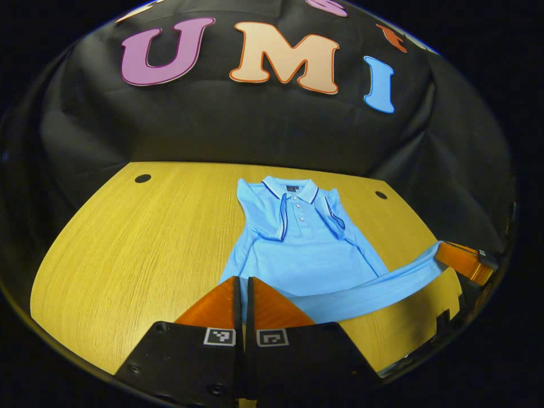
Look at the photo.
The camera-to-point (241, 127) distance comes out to 19.6 inches.
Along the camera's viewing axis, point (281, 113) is 19.1 inches out.
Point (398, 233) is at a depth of 16.9 inches.
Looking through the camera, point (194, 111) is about 16.9 inches away.
